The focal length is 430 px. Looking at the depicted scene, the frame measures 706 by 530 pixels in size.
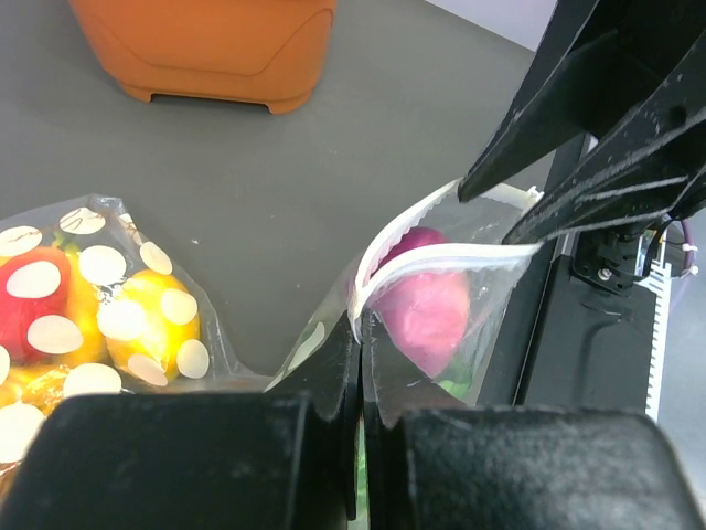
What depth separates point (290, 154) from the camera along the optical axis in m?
0.475

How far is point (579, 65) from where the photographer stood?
0.179 metres

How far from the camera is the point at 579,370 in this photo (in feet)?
1.353

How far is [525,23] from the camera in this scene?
0.638 meters

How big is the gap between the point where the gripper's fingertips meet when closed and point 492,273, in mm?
60

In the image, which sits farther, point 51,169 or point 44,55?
point 44,55

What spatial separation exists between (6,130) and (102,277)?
26.1cm

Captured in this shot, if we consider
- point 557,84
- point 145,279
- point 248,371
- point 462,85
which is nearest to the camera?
point 557,84

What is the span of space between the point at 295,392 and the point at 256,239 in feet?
1.166

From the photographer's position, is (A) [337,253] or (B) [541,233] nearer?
(B) [541,233]

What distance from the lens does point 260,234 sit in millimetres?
424

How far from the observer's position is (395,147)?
1.659 feet

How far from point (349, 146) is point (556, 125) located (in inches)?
12.52

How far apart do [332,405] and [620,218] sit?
7.31 inches

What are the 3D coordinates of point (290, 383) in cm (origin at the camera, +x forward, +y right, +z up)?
(8.7, -1.4, -2.4)

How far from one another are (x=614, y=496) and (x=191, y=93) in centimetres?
51.3

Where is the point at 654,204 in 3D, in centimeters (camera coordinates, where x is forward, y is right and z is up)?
(19.5, 13.6, 2.8)

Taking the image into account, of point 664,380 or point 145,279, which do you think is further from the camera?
point 664,380

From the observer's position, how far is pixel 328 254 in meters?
0.427

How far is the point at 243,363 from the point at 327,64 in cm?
39.0

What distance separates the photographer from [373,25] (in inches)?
23.61

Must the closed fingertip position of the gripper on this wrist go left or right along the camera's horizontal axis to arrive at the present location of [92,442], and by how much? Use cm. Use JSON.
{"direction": "left", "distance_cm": 2.1}

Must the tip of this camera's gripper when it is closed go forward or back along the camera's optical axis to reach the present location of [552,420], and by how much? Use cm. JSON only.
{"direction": "back", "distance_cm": 11.5}

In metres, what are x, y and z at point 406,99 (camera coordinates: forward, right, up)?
(0.545, 0.061, 0.210)

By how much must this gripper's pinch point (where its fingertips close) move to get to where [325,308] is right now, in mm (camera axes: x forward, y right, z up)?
(250, -31, -21)

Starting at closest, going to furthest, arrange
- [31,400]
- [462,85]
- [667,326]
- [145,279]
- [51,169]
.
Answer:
[31,400], [145,279], [51,169], [667,326], [462,85]

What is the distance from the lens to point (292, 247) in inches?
16.69
